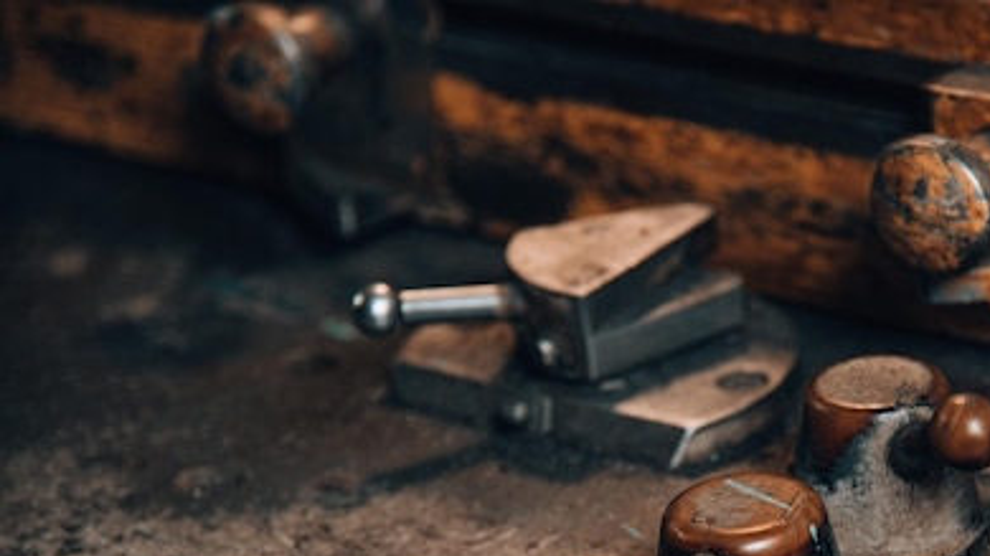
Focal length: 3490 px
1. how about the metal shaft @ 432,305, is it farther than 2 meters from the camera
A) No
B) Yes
A)
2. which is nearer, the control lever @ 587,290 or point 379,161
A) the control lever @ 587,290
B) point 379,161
A)
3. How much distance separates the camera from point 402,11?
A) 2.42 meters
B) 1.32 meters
B)
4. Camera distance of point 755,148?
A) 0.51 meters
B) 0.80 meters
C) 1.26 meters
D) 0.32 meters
C)
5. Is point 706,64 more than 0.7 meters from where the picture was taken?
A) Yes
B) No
A)
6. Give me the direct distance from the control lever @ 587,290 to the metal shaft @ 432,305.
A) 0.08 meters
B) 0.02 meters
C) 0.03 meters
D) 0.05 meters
D)
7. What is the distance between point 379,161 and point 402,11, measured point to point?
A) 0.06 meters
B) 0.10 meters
A)
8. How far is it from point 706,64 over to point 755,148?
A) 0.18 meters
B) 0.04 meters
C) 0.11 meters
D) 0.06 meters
B)
